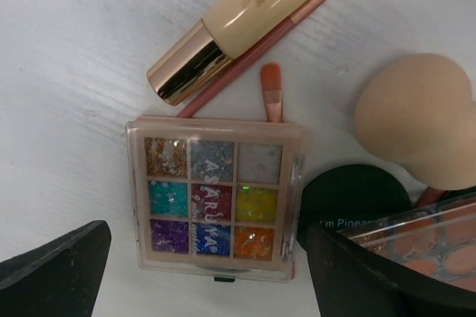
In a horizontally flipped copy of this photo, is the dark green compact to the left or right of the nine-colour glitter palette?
left
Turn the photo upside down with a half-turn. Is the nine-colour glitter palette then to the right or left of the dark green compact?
right
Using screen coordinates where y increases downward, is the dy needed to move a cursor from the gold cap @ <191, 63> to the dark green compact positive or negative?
positive
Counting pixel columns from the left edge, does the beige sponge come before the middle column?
no
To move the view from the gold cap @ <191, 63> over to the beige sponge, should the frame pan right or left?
right
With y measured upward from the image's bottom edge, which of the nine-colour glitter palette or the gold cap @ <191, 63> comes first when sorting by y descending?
the gold cap
